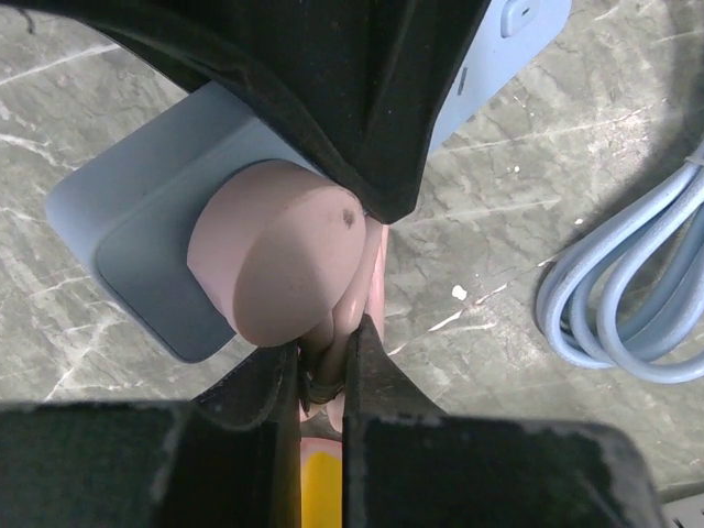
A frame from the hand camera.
the surface at (695, 131) range from camera (millimeters)	196
the surface at (334, 85) distance to camera (millimeters)	85
Euclidean distance the surface at (356, 275) to the surface at (289, 188) (millimeters)	38
